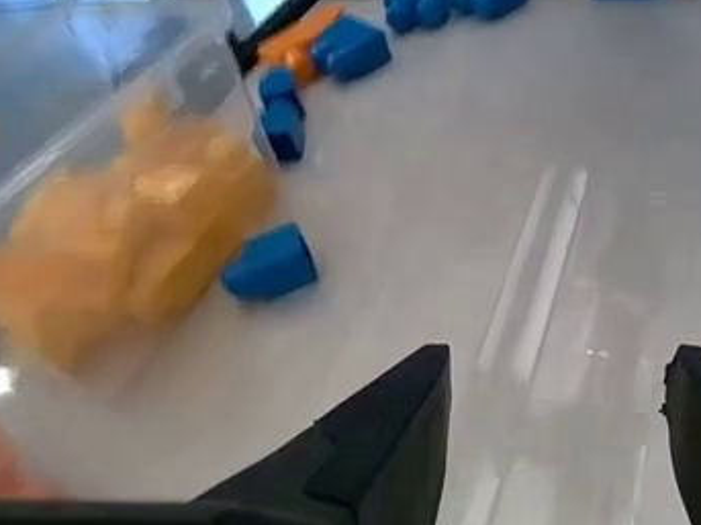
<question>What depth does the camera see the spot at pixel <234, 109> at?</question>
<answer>I'd estimate 49.5 cm.</answer>
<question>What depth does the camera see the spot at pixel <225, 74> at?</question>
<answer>I'd estimate 47.2 cm.</answer>
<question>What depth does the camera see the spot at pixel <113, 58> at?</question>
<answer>I'd estimate 54.3 cm.</answer>
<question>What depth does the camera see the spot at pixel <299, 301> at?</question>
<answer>I'd estimate 45.4 cm.</answer>
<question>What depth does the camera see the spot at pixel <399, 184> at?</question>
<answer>I'd estimate 50.4 cm.</answer>
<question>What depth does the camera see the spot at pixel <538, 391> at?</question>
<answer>I'd estimate 34.4 cm.</answer>
